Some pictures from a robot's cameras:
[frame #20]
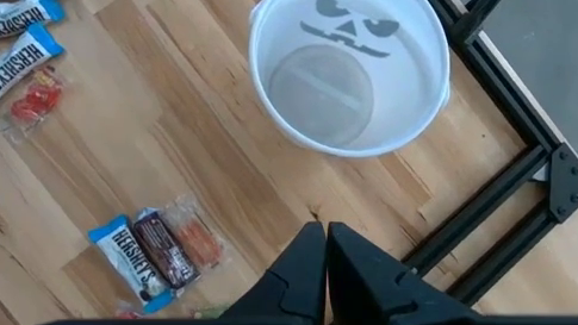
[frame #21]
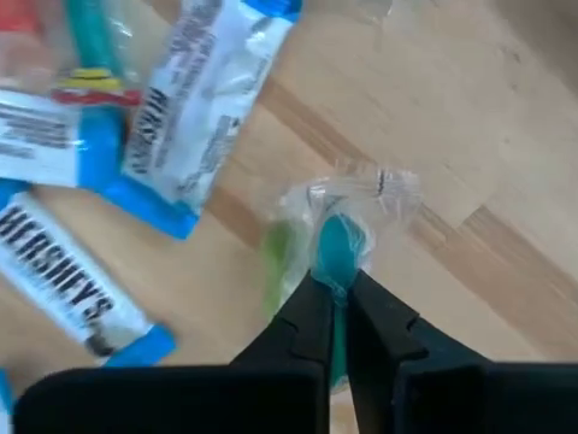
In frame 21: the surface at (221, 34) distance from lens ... 112 millimetres
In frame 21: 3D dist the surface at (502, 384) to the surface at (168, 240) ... 137 millimetres
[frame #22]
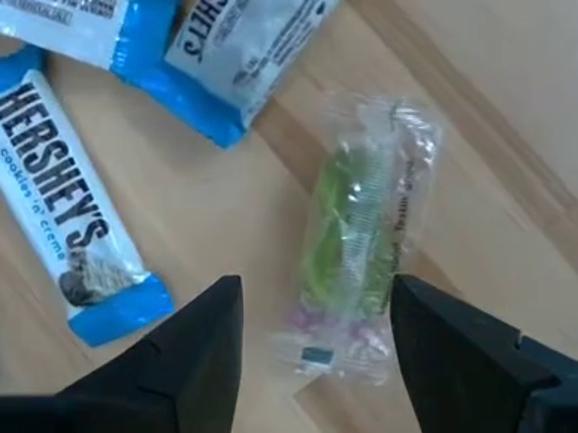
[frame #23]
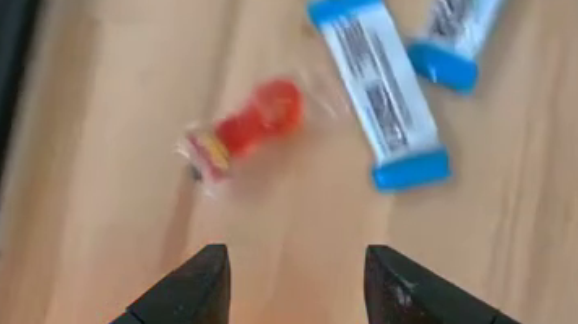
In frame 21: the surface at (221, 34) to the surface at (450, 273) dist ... 116 millimetres
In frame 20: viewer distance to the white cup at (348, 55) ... 392 millimetres
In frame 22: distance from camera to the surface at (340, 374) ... 147 millimetres
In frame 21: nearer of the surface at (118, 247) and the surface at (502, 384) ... the surface at (502, 384)
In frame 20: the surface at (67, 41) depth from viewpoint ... 369 millimetres
